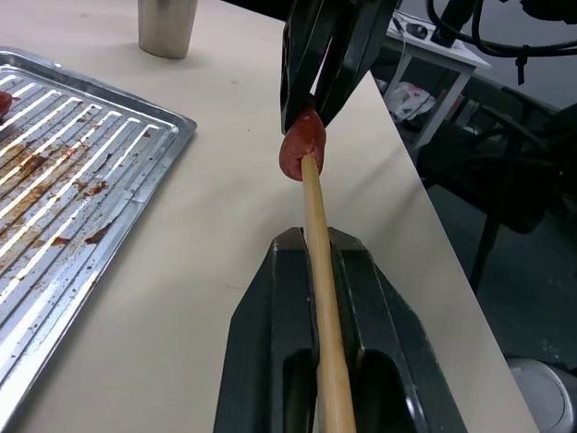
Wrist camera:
(1) distance from camera to the wooden skewer at column 315, row 234? In millimeters, please. Number only.
Solution: 86
(2) Which of these two is further from the camera: the surface at column 141, row 352, the surface at column 105, row 177?
Solution: surface at column 105, row 177
(3) What's the range from the camera to the surface at column 454, row 283? In millimeters, please. Number only.
Solution: 231
(4) please estimate depth for the surface at column 47, row 157
In millimeters, please. Number only.
Solution: 199
(5) Checking: how far is the surface at column 75, row 198 from my camera right now? In millimeters, please. Number only.
Solution: 183
(6) Depth of the surface at column 501, row 393 from the viewer? In millimeters, please. Number only.
Solution: 177
(7) the depth at the surface at column 161, row 260? In millimeters, please. Number only.
Solution: 170
